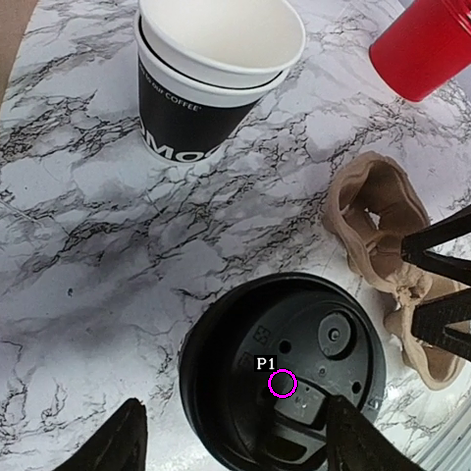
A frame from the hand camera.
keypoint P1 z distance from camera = 0.107 meters
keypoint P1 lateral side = Right
